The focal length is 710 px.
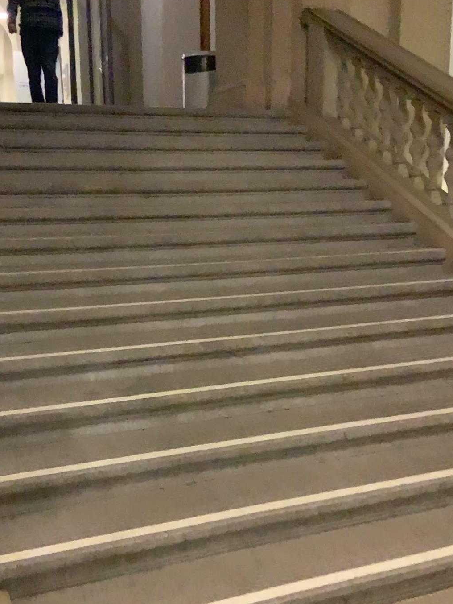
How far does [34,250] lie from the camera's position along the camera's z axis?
4067 millimetres

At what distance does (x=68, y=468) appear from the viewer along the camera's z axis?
2806 mm

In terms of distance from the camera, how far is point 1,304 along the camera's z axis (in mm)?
3608

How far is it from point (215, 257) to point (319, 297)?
692 millimetres

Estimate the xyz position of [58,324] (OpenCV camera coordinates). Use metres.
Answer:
(-0.86, 0.11, 3.60)

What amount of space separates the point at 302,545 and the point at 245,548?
22cm

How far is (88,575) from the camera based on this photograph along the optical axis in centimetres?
247

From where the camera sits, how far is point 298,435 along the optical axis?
10.5 ft

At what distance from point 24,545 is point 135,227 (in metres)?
2.48

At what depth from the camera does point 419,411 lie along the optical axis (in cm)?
350

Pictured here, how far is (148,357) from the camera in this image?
3.49 metres

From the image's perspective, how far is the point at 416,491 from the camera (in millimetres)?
3065

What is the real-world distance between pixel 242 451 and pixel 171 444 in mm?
305

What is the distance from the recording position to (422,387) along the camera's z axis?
145 inches

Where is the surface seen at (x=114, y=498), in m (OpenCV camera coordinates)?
(-0.44, 0.77, 2.73)

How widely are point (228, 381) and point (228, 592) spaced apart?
3.87ft

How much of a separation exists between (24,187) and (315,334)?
2.10m

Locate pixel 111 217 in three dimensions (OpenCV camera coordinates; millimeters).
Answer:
(-736, -540, 4562)
